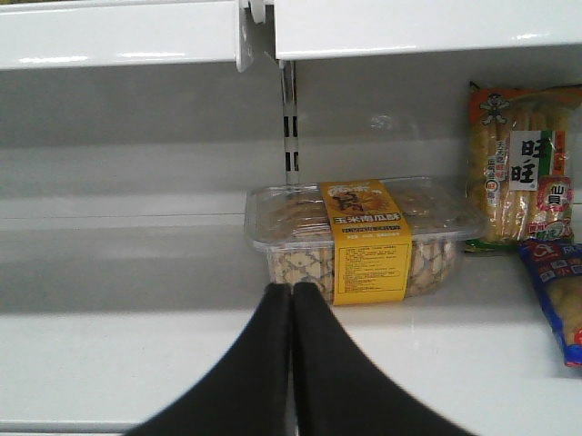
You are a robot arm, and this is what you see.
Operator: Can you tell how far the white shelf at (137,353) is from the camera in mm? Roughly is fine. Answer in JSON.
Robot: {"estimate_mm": 426}
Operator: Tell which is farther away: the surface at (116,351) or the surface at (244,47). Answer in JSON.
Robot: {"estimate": "surface at (116,351)"}
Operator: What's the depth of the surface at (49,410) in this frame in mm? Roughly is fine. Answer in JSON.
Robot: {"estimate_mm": 370}
